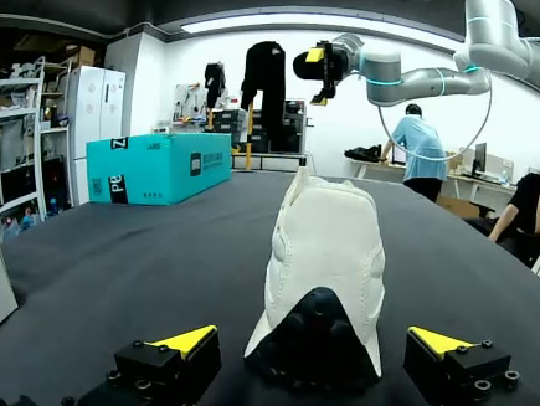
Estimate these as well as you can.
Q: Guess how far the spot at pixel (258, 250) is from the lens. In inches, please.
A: Around 13.4 inches
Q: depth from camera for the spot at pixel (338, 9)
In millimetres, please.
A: Around 2478 millimetres
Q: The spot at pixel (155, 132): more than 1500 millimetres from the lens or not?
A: Yep
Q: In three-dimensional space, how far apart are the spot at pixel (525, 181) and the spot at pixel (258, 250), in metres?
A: Around 1.631 metres
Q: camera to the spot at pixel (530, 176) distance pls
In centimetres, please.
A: Around 95.1 centimetres
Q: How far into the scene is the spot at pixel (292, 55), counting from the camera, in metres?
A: Around 3.105 metres
